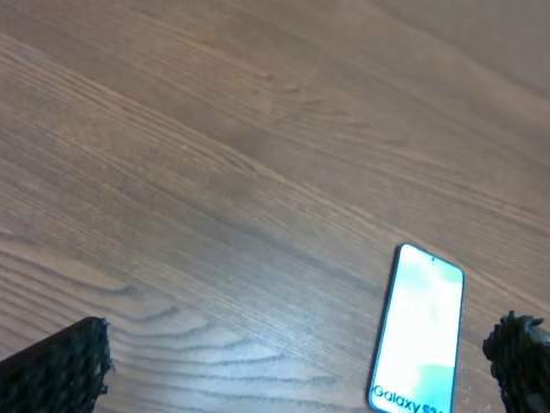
Prompt: left or right to line up w/ the phone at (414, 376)? Use a full sentence.
Response: Measured against the claw, the phone lies right.

Prompt: Which way in the onboard image, up or down, gets the tool pointing at the phone? Use a full sentence.
Response: To aim directly at the phone, the end effector must shift, in its own camera frame, down.

Prompt: How far is the phone beyond where the jaws currently end, along the gripper axis? Answer in centimeters. Use a full sentence.
Response: The forward distance from the fingertips along the gripper's pointing direction to the phone is 14.9cm.

